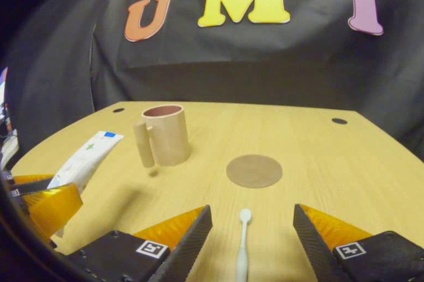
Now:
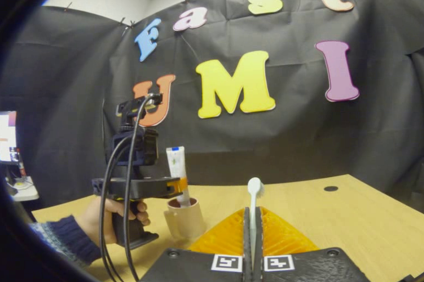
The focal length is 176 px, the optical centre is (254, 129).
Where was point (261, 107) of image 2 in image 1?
[273, 19]
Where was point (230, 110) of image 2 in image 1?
[237, 19]
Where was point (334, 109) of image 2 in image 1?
[353, 40]
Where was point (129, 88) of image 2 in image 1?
[124, 9]
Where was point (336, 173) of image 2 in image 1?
[344, 107]
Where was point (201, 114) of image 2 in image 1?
[201, 22]
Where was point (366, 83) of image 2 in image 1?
[391, 26]
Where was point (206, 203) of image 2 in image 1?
[195, 121]
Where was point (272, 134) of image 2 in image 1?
[282, 51]
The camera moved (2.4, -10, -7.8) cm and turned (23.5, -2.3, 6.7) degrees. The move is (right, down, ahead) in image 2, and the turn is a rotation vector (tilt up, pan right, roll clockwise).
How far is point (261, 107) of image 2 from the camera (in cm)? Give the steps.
Same point in image 1: (273, 19)
Lens distortion: too large to triangulate
Depth ≈ 72.6 cm
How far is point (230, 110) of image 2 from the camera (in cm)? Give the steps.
Same point in image 1: (237, 19)
Lens distortion: too large to triangulate
Depth ≈ 75.5 cm
